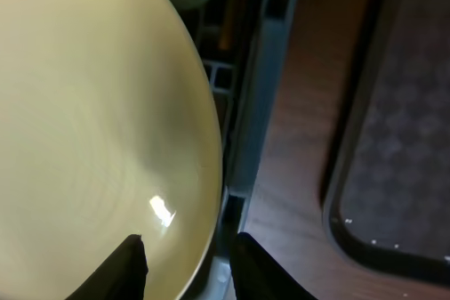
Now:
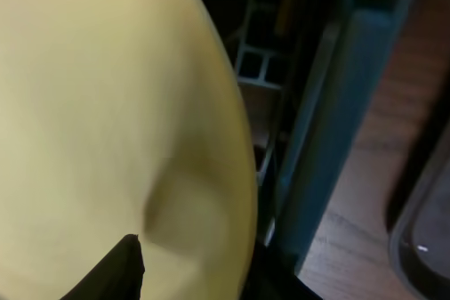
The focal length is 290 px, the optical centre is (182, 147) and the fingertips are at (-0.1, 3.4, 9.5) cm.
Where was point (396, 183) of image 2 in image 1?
[322, 171]
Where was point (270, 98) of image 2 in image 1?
[221, 101]
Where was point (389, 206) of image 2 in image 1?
[320, 190]
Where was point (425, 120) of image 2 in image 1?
[337, 117]
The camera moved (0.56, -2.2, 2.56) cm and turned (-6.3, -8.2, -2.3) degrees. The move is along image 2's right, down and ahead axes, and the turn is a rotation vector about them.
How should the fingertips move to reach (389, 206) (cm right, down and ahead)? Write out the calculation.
Match in image 1: (320, 190)
Lens distortion: small
With the camera's turn undone = (320, 190) rotated by (6.3, 8.2, 2.3) degrees = (372, 167)
Disparity in y = 167 - 206 = -39 px
Pixels from centre = 167 - 147 = 20 px
Depth = (focal length · move down - pixels from centre · move ahead) / disparity = (290 · (-2.2) - 20 · 2.56) / (-39) = (-638 - 51.2) / (-39) = -689.2 / (-39) = 17.7 cm
Right of the camera ≈ 12.8 cm
Down from the camera ≈ 3.7 cm
Offset = (right, down, depth) - fingertips = (12.8, 3.7, 17.7) - (-0.1, 3.4, 9.5) = (12.9, 0.3, 8.2) cm
Between the fingers? no
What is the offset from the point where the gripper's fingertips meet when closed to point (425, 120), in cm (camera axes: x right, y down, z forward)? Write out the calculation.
Match in image 1: (337, 117)
Lens distortion: small
With the camera's turn undone = (337, 117) rotated by (6.3, 8.2, 2.3) degrees = (401, 88)
Disparity in y = 88 - 120 = -32 px
Pixels from centre = 88 - 147 = -59 px
Depth = (focal length · move down - pixels from centre · move ahead) / disparity = (290 · (-2.2) - (-59) · 2.56) / (-32) = (-638 - (-151.04)) / (-32) = -486.96 / (-32) = 15.2 cm
Right of the camera ≈ 12.9 cm
Down from the camera ≈ -1.4 cm
Offset = (right, down, depth) - fingertips = (12.9, -1.4, 15.2) - (-0.1, 3.4, 9.5) = (13.0, -4.8, 5.7) cm
Between the fingers? no
